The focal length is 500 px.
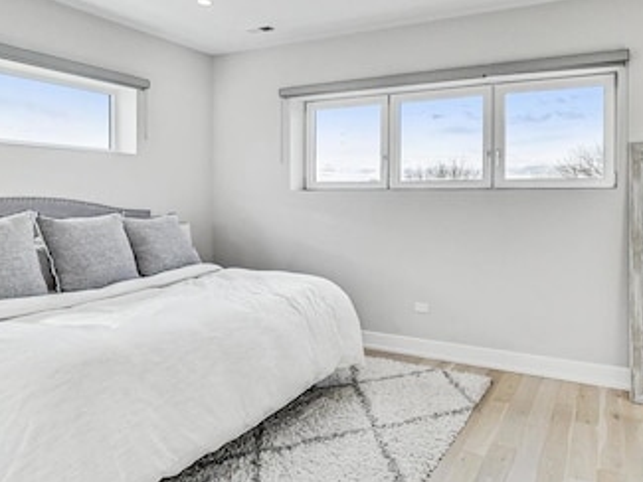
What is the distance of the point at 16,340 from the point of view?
6.25 ft

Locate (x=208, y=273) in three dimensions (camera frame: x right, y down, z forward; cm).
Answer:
(-72, 20, 342)

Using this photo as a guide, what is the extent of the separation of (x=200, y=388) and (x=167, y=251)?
5.20 ft

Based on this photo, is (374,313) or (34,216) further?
(374,313)

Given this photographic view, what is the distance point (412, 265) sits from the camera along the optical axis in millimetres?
3731

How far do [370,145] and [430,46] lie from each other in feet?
2.87

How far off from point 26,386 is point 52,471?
0.27m

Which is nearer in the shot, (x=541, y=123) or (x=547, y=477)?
(x=547, y=477)

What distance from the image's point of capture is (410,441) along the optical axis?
2.45m

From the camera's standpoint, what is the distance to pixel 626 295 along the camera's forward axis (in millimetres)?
2960

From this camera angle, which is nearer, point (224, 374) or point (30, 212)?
point (224, 374)

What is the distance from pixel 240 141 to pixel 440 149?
1.81 m

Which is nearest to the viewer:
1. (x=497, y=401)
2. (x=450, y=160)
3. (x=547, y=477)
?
(x=547, y=477)

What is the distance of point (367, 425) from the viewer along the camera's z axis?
2.62 m

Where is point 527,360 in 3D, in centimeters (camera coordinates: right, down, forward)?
(141, 80, 331)

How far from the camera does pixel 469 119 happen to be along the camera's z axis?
11.5 feet

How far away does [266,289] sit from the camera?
2834mm

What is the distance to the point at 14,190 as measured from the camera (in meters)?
3.33

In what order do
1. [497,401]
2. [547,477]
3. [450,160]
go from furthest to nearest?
[450,160], [497,401], [547,477]

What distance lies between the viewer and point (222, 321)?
2.33 metres

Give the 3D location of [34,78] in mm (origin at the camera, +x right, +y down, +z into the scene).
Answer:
(-1901, -1116, 3550)

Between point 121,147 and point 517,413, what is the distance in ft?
11.3

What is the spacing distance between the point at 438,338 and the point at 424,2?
7.73 feet
